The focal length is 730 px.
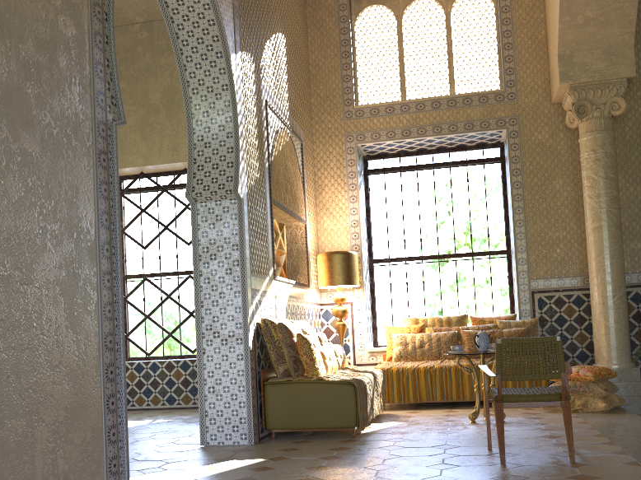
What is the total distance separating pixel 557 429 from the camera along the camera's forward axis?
9.03 meters

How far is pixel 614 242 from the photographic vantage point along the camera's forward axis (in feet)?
40.2

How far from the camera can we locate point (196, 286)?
9.26 m

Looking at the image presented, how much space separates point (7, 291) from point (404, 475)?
3922 mm

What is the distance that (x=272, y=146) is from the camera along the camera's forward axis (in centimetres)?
1117

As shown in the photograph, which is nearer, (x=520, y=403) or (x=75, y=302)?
(x=75, y=302)

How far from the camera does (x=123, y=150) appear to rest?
15215mm

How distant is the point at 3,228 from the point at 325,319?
9.91m

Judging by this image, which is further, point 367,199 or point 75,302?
point 367,199

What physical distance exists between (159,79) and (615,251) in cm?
943

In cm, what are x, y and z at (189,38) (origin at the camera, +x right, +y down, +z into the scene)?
(-162, -248, 921)

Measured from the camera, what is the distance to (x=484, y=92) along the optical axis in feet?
45.5

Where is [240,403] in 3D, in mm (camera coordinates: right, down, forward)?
(-995, 2050, 8989)

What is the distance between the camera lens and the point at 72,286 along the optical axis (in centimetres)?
512

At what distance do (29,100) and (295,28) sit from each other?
30.6 feet

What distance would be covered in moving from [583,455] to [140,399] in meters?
9.73

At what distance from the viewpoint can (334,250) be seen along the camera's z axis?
14.1 m

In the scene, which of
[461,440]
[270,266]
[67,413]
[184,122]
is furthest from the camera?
[184,122]

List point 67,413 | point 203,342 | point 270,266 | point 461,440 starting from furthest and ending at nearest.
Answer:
point 270,266 → point 203,342 → point 461,440 → point 67,413

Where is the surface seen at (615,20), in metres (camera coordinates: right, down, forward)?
(4.79, -3.55, 12.23)

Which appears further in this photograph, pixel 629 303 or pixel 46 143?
pixel 629 303

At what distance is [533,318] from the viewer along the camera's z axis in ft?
43.4

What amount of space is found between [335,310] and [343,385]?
3918 millimetres
